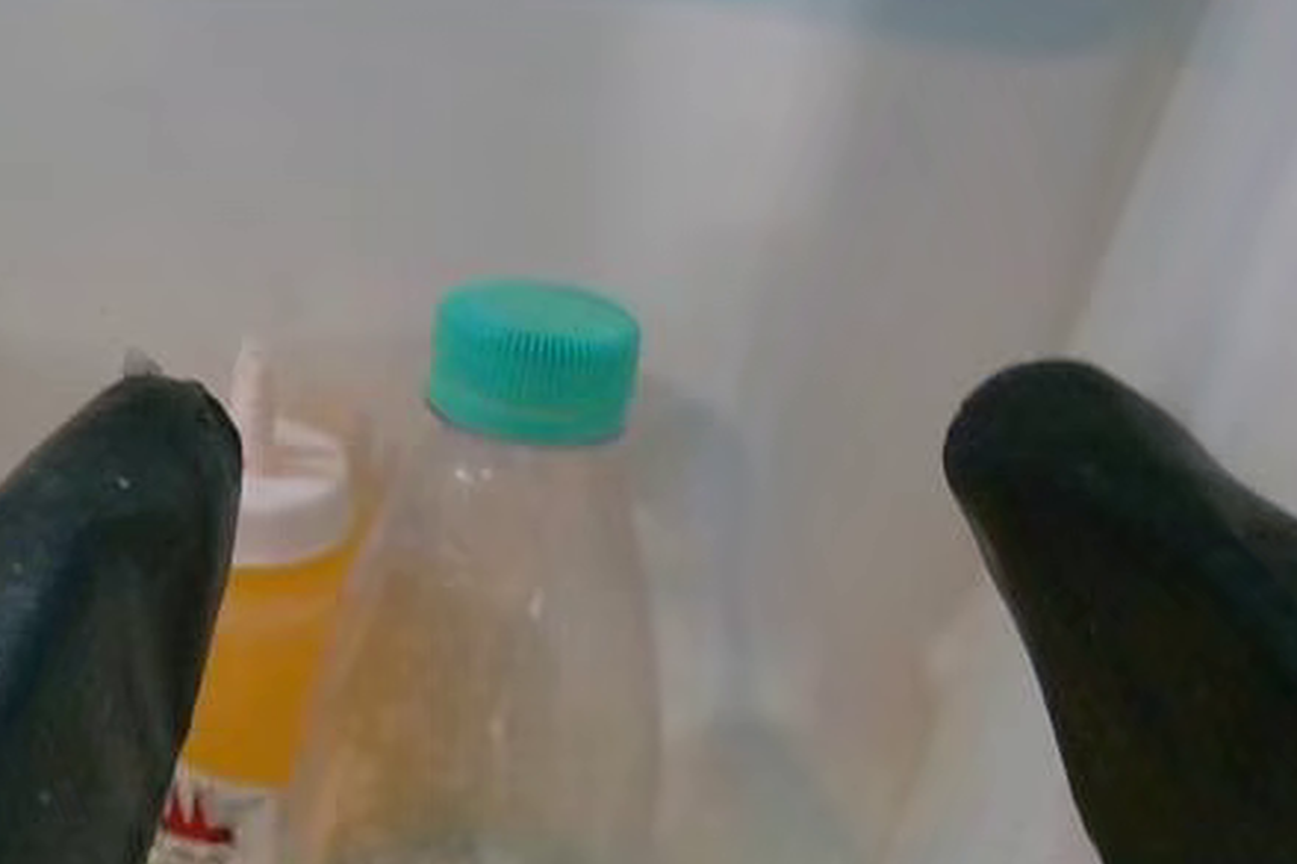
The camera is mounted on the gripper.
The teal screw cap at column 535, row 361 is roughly 28 mm across.
